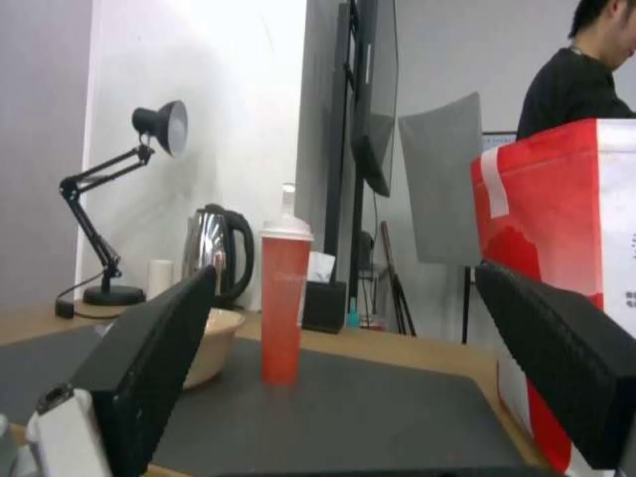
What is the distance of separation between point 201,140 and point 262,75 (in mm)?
262

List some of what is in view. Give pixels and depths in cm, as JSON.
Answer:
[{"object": "cup", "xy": [284, 305], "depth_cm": 48.5}]

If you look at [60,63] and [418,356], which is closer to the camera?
[418,356]

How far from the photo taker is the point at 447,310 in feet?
9.744

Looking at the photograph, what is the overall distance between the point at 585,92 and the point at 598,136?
829mm

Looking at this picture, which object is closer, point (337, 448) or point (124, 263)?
point (337, 448)

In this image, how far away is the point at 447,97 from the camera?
9.683 ft

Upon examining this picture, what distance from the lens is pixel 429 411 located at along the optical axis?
45.9cm

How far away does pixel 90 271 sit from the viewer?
1.170 metres

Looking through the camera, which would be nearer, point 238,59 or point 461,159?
point 238,59

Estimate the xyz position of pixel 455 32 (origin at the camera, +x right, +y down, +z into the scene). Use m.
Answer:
(1.262, -1.448, 2.961)

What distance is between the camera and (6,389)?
400mm

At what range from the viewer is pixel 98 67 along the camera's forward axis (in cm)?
119.2

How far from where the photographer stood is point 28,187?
1.060 m

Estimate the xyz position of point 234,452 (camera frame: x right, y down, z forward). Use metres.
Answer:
(-0.087, 0.164, 0.329)

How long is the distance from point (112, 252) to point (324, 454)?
84.6cm

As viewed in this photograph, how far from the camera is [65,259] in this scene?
1149mm

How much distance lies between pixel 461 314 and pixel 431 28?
2.032 m
